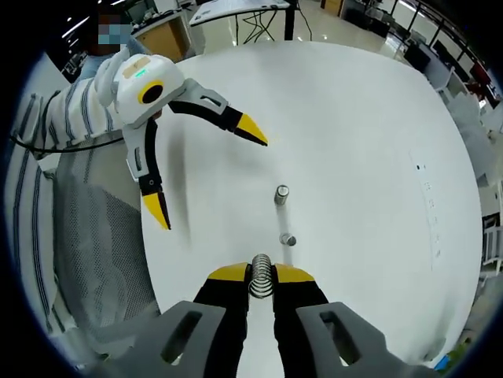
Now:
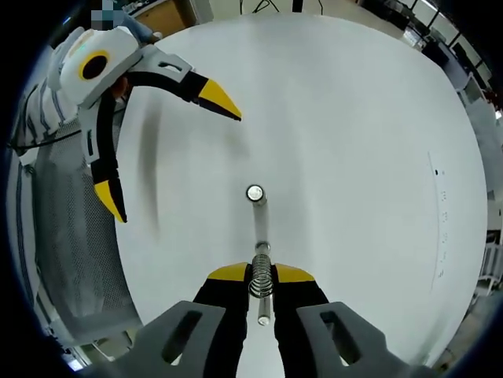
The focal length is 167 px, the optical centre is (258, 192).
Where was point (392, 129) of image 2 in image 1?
[377, 138]
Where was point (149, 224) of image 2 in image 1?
[182, 231]
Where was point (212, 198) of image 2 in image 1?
[241, 203]
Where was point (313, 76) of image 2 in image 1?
[311, 102]
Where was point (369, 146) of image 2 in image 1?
[359, 154]
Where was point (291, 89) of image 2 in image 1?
[294, 114]
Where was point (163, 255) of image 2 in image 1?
[196, 257]
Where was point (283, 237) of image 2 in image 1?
[301, 229]
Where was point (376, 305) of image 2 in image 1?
[385, 284]
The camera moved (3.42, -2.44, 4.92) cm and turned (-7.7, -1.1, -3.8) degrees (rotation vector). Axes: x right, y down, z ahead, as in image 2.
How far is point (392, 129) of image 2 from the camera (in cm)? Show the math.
Match in image 1: (377, 138)
Lens distortion: too large to triangulate
Estimated depth: about 18.8 cm
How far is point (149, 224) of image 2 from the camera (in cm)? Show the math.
Match in image 1: (182, 231)
Lens distortion: too large to triangulate
Estimated depth: about 19.2 cm
